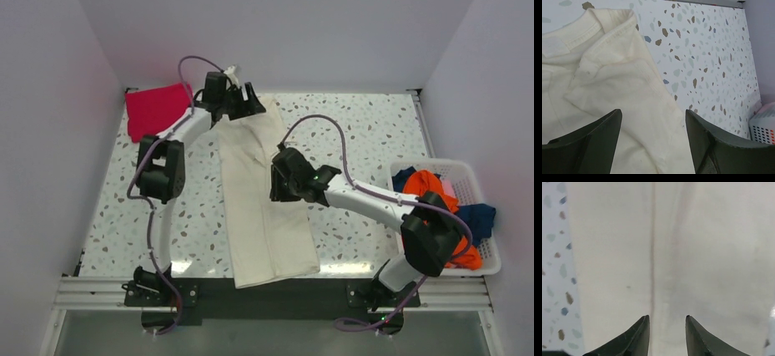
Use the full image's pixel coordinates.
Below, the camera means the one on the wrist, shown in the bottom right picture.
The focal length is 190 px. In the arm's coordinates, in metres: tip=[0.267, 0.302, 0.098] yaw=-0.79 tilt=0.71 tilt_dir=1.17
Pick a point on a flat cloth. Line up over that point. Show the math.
Flat cloth: at (703, 251)
Spot straight below the gripper: (690, 297)
Error right in the image ~ 0.014 m
Error up in the image ~ 0.054 m
Image right, in the arm's axes = (cos(yaw), sin(yaw)) = (cos(-0.79), sin(-0.79)) = (0.704, -0.710)
Image up, in the arm's axes = (-sin(yaw), cos(yaw)) = (0.710, 0.704)
Move = error right * image right + error up * image up = 0.014 * (0.704, -0.710) + 0.054 * (0.710, 0.704) = (0.048, 0.028) m
Target = tip + move = (0.267, 0.302) + (0.048, 0.028) = (0.315, 0.330) m
Length of the move = sqrt(0.048**2 + 0.028**2) = 0.056 m
Lined up before moving (within 0.02 m)? 0.056 >= 0.02, so no
